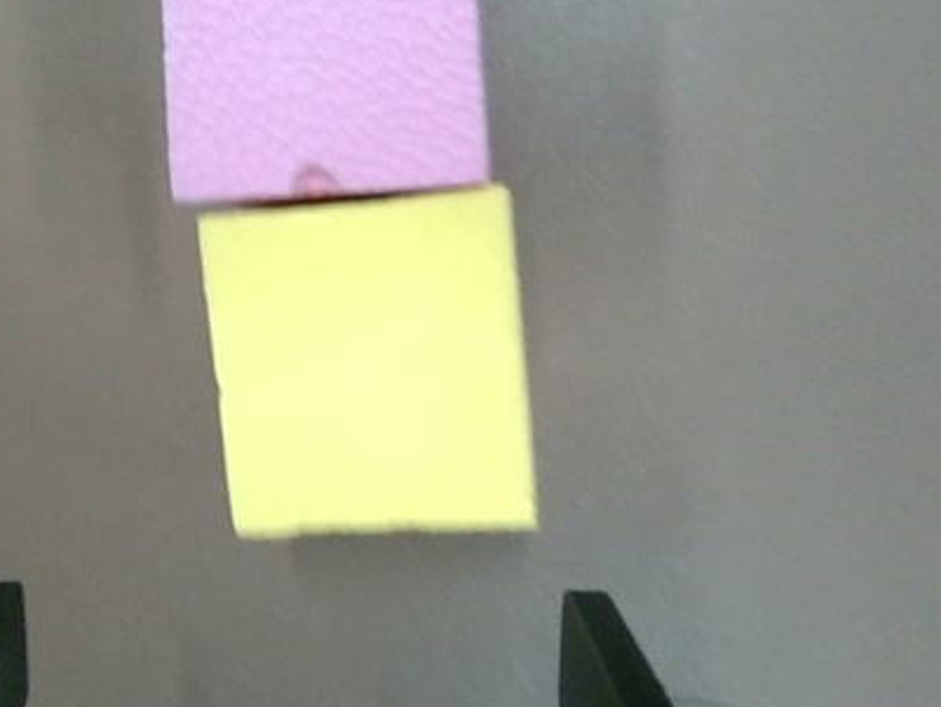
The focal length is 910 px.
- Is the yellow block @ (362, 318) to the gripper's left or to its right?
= right
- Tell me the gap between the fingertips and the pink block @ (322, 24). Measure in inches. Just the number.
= 4
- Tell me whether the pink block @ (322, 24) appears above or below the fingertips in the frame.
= above
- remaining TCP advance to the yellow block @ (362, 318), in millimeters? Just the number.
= 13
